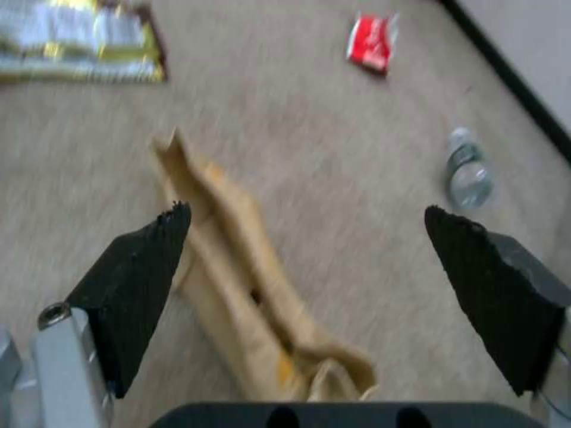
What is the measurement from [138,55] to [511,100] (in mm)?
1147

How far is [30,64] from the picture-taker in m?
0.230

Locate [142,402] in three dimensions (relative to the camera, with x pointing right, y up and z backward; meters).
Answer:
(-0.091, -0.089, -0.181)

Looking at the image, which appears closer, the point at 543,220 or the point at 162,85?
the point at 162,85

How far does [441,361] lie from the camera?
0.317 meters

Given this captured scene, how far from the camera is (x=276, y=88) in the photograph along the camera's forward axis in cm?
38.6

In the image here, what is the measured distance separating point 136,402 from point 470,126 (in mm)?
763

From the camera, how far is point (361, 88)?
0.502 metres

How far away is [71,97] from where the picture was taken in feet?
0.804

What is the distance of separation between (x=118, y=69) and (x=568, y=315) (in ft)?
1.079

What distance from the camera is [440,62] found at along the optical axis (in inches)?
30.52

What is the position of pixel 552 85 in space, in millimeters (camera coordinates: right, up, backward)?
(905, 332, -972)

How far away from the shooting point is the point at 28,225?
19.3 centimetres

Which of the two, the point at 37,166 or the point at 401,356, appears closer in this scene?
the point at 37,166

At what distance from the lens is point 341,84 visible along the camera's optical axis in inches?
18.54

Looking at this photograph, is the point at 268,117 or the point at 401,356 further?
the point at 268,117

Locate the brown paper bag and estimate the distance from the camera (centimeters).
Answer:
(250, 267), 19.8 centimeters

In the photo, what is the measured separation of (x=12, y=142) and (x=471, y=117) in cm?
83.9
